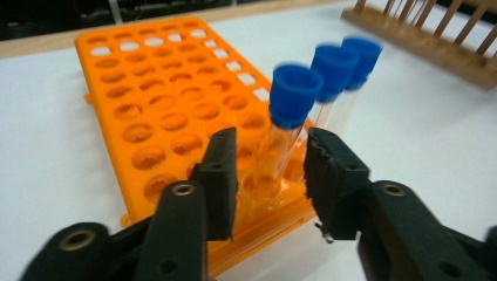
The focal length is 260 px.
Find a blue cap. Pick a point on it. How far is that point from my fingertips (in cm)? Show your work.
Where the fingertips would meet: at (271, 155), depth ≈ 11.2 cm
Blue cap: at (297, 81), depth ≈ 8.4 cm
Forward = object depth - fingertip depth = 8.4 - 11.2 = -2.8 cm
Right of the fingertips ≈ 0.6 cm
Down from the fingertips ≈ -2.6 cm
Straight-line distance = √(forward² + right² + down²) = √((-2.8)² + 0.6² + (-2.6)²) = 3.9 cm
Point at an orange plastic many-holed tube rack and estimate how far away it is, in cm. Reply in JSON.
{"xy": [176, 88], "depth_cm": 18.7}
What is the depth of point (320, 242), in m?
0.164
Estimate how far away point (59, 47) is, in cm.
34.2
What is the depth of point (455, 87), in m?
0.310
